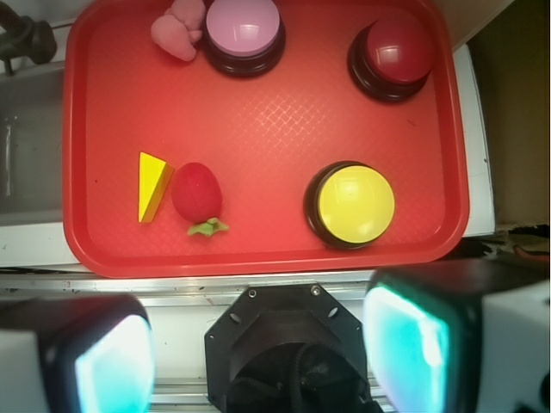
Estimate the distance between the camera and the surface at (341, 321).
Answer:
27.1 centimetres
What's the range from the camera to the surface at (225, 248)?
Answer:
28.8 centimetres
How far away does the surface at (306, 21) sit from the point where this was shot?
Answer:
29.6 centimetres
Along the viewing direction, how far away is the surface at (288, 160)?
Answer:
29.2 centimetres
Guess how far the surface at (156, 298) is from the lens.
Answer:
28.5 centimetres
